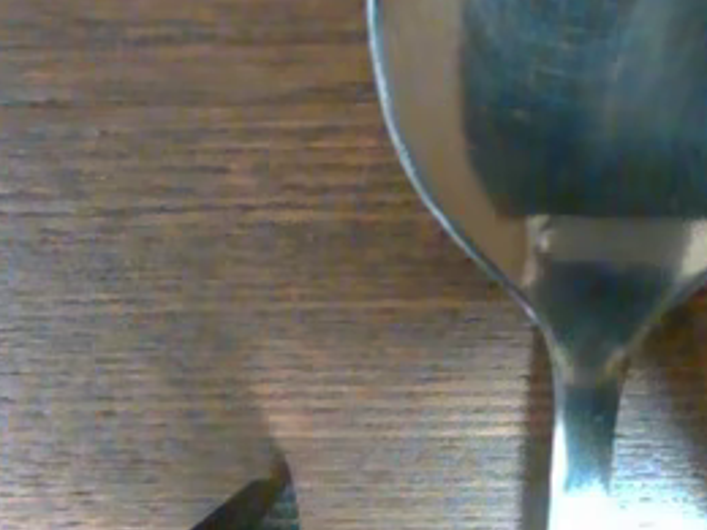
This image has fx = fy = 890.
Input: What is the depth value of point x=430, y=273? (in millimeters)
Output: 89 mm
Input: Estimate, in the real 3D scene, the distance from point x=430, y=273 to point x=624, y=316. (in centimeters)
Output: 2.0 cm
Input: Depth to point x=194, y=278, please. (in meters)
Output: 0.094 m
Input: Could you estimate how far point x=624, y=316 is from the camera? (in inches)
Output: 3.2 in
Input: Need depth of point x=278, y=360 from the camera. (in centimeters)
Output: 9.6 cm
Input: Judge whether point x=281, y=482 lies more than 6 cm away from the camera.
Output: yes
